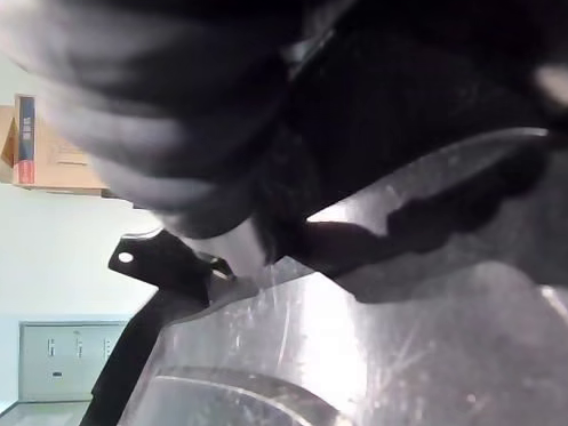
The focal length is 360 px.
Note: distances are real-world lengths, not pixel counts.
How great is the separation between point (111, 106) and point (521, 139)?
0.260 ft

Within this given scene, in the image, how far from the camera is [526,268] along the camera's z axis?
0.07m

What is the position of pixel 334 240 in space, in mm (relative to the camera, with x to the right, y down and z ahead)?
(16, 9, 113)

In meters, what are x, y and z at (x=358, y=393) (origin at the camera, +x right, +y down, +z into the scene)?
(0.020, 0.048, 0.091)

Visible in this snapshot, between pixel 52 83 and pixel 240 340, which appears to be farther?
pixel 240 340

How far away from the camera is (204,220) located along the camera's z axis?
8.7cm

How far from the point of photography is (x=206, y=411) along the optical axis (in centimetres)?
13.6

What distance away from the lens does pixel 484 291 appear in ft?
0.24

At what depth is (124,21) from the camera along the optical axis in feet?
0.16

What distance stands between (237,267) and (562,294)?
0.282ft

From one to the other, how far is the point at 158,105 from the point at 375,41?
50 mm

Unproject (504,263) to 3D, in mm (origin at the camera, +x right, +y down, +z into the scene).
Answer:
(45, 10, 73)

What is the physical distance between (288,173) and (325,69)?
0.091ft

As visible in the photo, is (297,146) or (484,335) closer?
(484,335)

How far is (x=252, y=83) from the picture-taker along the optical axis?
0.06 metres

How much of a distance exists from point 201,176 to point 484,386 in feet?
0.23

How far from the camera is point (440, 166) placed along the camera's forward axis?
8.7cm

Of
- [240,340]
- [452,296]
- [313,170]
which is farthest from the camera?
[240,340]

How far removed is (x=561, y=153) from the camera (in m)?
0.07

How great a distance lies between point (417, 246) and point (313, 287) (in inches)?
1.64

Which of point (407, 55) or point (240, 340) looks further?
point (240, 340)

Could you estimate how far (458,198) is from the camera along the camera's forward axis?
0.08 metres

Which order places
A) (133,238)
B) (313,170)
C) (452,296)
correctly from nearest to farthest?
(452,296) < (313,170) < (133,238)
